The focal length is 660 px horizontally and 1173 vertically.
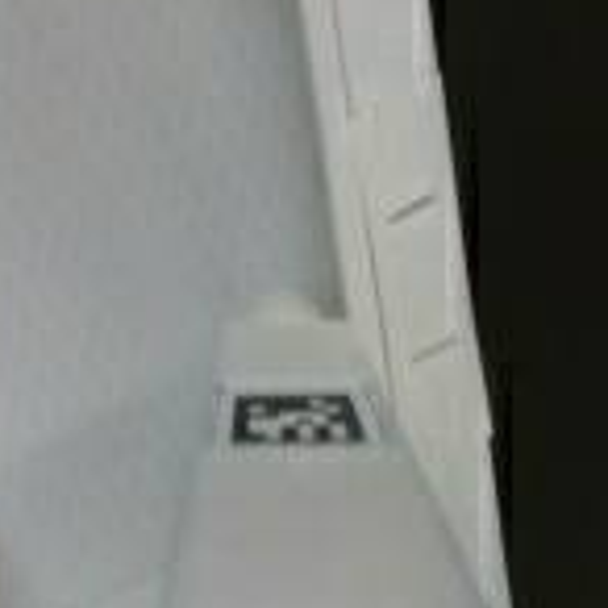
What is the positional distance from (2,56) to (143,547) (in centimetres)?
8.4

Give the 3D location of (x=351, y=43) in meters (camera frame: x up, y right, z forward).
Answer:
(0.034, 0.011, 0.154)

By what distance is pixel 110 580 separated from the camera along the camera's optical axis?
0.185 meters

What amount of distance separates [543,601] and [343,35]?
112 millimetres

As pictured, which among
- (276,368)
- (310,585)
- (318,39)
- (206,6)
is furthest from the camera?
(206,6)

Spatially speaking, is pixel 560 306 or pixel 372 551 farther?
pixel 560 306

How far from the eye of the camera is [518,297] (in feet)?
0.613

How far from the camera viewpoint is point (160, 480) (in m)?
0.184

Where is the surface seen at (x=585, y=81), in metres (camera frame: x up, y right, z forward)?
(0.034, 0.076, 0.183)

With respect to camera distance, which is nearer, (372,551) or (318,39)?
(372,551)

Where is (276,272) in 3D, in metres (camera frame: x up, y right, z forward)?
(0.005, -0.007, 0.181)

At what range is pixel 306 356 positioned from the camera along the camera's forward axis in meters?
0.117

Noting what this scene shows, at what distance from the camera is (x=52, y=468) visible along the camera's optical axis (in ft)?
0.596

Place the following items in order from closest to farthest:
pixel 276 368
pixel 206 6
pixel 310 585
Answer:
pixel 310 585 → pixel 276 368 → pixel 206 6

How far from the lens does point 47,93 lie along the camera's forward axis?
0.174 m

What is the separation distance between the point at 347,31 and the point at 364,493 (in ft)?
0.304

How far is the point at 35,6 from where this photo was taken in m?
0.173

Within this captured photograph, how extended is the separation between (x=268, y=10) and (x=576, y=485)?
0.380 ft

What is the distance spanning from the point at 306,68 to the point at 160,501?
79 millimetres

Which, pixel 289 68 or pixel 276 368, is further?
pixel 289 68

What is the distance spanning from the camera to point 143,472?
0.601ft

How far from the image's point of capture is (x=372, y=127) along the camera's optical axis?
0.512 ft
